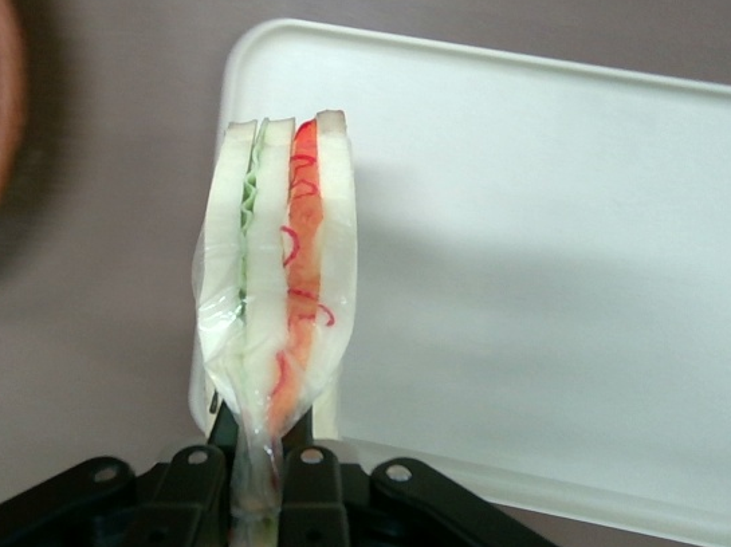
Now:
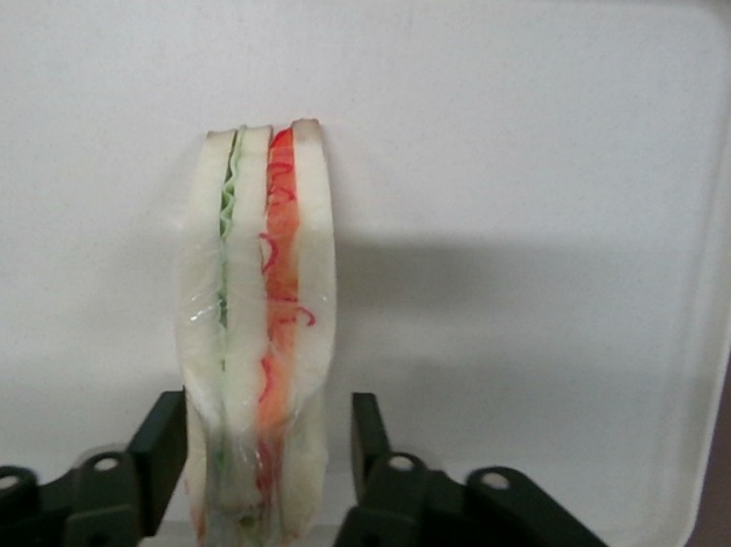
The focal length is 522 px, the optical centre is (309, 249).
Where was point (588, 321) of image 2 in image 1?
out of view
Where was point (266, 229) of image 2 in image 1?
moved
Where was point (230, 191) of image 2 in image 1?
moved
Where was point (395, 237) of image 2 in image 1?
[607, 271]
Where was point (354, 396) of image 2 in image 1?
on the gripper
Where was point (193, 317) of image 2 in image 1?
moved
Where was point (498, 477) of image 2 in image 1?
on the gripper
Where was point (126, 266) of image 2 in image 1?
[406, 262]
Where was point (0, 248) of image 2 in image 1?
hidden
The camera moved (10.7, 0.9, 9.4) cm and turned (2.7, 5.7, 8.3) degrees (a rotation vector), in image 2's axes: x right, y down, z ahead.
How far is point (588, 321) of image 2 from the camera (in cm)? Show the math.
Same point in image 1: out of view, so can't triangulate
Depth by eye ≈ 23.0 cm
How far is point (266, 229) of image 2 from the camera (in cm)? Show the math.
Same point in image 1: it moved, so can't triangulate
Depth by eye ≈ 15.9 cm
